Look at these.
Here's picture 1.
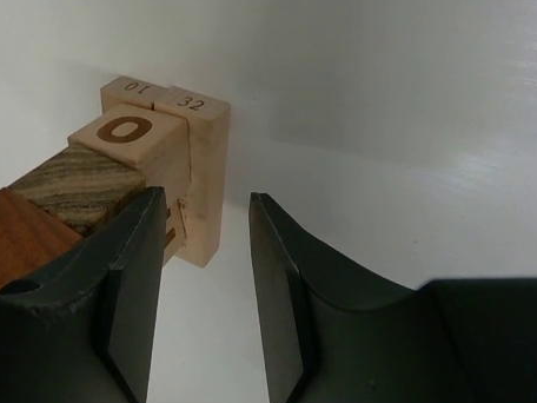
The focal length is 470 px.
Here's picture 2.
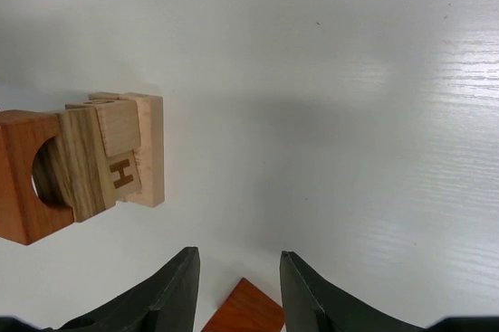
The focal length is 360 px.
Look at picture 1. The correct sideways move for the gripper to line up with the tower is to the left.
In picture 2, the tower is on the left.
